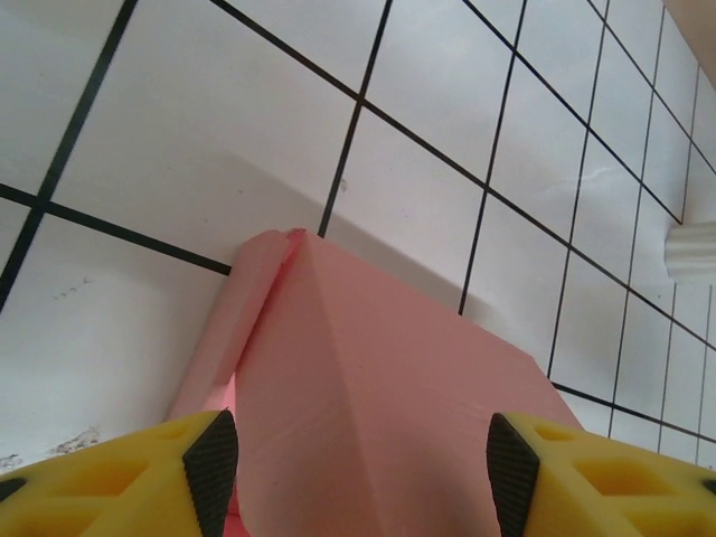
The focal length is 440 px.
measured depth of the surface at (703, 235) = 40.4 centimetres.
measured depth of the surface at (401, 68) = 23.0 centimetres.
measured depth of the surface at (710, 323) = 49.6 centimetres.
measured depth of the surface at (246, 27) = 18.1 centimetres.
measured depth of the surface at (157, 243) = 15.9 centimetres.
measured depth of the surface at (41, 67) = 14.0 centimetres.
